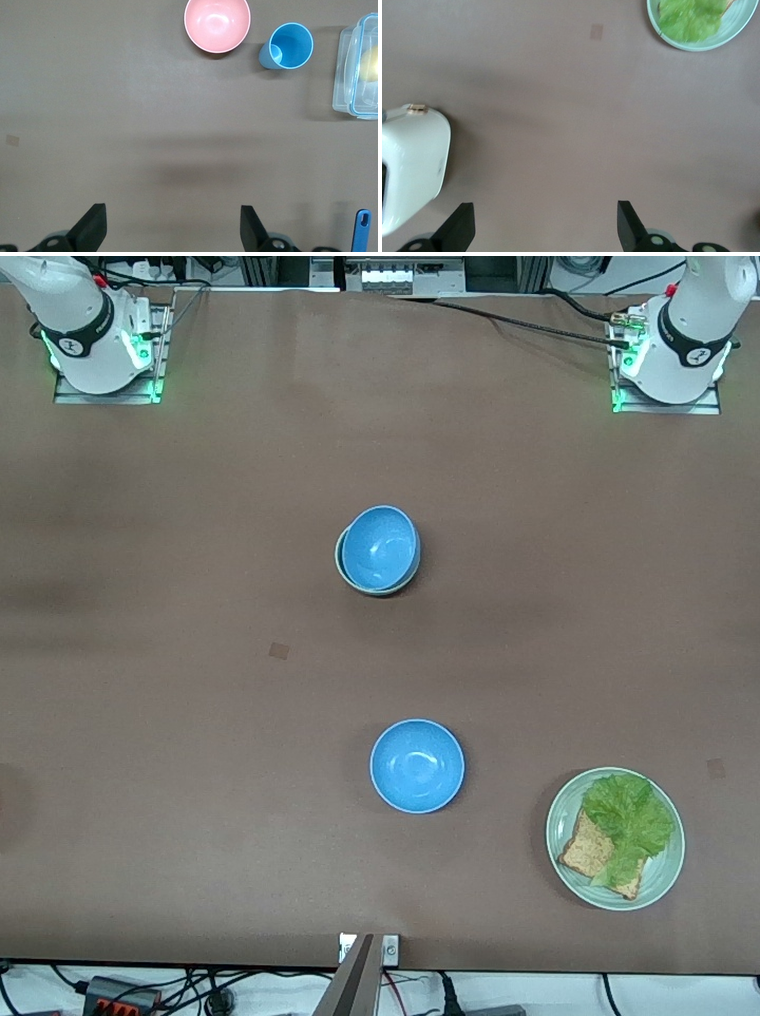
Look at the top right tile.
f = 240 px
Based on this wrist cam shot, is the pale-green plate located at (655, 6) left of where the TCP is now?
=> No.
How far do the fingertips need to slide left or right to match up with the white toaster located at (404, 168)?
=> 26.6 cm left.
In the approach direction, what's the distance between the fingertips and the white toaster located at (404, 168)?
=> 25.1 cm.
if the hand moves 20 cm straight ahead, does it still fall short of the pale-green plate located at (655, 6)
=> Yes.
